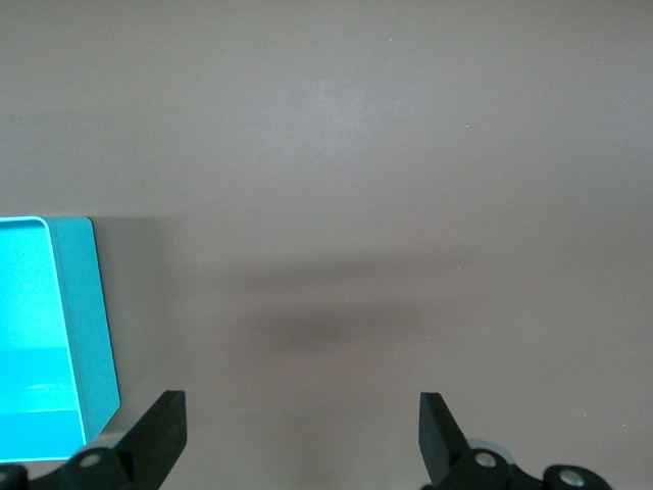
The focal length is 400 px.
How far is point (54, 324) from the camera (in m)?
0.59
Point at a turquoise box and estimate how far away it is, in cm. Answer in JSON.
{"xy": [59, 398], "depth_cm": 61.3}
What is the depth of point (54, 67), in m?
0.52
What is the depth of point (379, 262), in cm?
57.1
